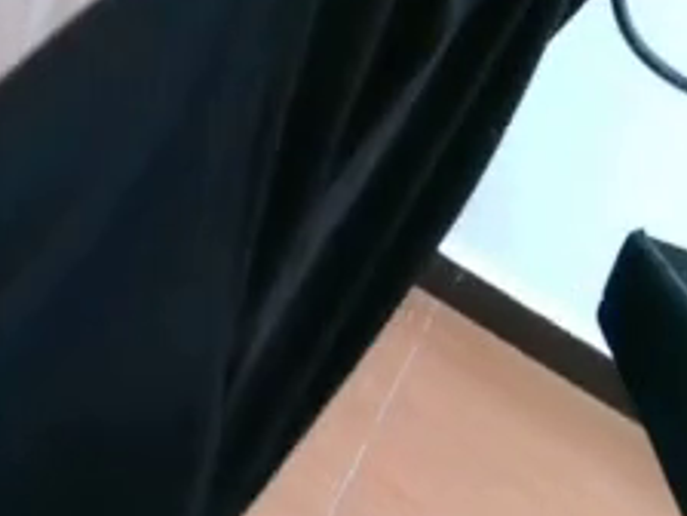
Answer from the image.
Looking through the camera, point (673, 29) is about 1.39 m away.
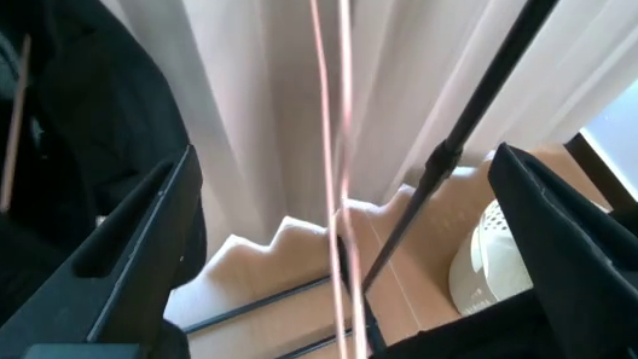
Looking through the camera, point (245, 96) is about 0.63 m away.
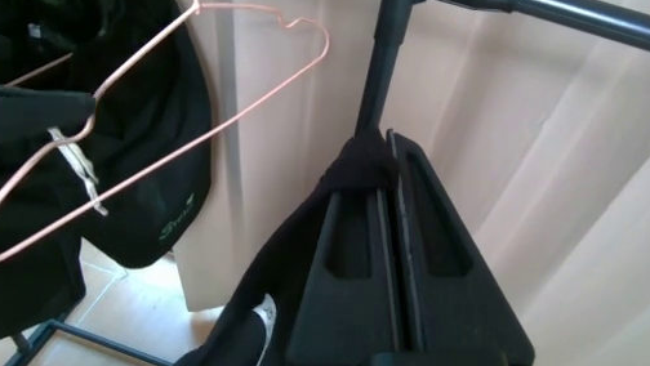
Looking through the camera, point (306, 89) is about 0.64 m away.
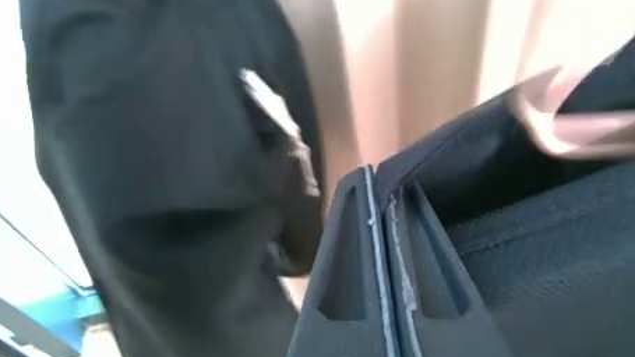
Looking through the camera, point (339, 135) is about 0.71 m away.
